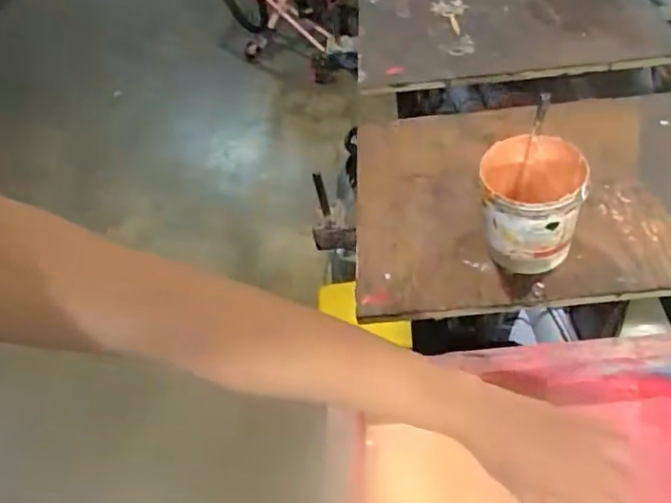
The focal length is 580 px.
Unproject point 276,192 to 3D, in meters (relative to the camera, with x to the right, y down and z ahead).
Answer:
(-0.222, -0.233, 2.342)

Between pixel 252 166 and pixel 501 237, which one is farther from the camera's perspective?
pixel 252 166

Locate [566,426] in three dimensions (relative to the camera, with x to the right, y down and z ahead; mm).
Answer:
(182, 138, 441)

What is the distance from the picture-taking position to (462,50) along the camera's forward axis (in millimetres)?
1125

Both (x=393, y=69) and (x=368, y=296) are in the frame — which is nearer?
(x=368, y=296)

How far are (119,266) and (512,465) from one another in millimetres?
316

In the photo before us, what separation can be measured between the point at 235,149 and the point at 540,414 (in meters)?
2.205

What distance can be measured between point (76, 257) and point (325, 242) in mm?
518

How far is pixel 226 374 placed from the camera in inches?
17.07

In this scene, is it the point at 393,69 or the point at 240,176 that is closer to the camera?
the point at 393,69

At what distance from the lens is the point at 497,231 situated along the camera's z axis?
0.666 meters

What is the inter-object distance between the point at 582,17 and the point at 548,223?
722mm

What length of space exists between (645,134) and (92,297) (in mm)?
801

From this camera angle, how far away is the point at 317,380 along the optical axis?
0.448 metres

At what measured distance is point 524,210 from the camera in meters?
0.615

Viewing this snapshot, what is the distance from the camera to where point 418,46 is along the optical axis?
1.169 metres

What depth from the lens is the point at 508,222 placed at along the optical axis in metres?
0.642

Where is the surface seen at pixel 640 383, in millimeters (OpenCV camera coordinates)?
(319, 139, 578)

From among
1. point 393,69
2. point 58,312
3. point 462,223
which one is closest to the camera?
point 58,312

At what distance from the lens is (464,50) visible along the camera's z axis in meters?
1.118

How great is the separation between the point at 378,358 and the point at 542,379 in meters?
0.222

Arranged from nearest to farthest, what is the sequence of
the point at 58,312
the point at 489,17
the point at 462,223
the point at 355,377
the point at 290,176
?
the point at 58,312
the point at 355,377
the point at 462,223
the point at 489,17
the point at 290,176

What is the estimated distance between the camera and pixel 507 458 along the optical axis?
1.455ft
